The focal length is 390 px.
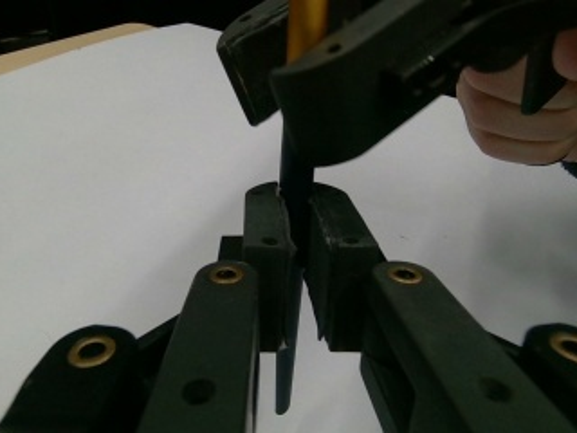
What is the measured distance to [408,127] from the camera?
395mm

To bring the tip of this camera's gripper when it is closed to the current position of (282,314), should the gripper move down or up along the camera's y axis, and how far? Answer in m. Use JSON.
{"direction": "down", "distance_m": 0.019}

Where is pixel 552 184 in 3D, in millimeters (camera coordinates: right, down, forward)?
(228, -27, 350)

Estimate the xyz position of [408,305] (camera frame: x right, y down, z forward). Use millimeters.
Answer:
(20, 15, 66)

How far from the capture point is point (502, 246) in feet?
0.90

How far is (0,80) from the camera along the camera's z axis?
34.2 cm

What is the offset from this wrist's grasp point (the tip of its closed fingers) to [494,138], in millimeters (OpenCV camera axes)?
(82, -35, 56)

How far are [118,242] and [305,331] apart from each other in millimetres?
117

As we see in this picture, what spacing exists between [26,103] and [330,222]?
1.125ft

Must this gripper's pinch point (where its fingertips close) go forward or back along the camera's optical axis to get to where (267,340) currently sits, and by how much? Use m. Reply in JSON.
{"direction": "back", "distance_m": 0.029}

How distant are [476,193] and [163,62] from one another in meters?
0.35

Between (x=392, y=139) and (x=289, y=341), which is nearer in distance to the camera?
(x=289, y=341)

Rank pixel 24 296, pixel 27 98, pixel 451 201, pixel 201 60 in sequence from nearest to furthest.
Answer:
pixel 24 296
pixel 451 201
pixel 27 98
pixel 201 60

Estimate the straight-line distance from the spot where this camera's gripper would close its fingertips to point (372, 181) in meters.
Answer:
0.21

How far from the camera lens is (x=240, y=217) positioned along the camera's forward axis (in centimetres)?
25.3

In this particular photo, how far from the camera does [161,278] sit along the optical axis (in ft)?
0.67

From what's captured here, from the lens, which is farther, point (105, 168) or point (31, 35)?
point (31, 35)

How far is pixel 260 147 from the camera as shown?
0.32 metres

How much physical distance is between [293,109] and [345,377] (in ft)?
0.46

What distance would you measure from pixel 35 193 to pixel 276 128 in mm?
197

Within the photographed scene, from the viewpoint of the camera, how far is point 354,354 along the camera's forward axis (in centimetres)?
19.0

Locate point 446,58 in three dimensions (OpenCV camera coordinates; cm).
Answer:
(3.2, -3.2, 8.1)

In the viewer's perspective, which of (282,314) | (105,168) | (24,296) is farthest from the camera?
(105,168)

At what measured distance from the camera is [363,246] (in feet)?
0.26

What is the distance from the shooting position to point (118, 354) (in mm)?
56

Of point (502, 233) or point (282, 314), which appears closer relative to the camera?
point (282, 314)
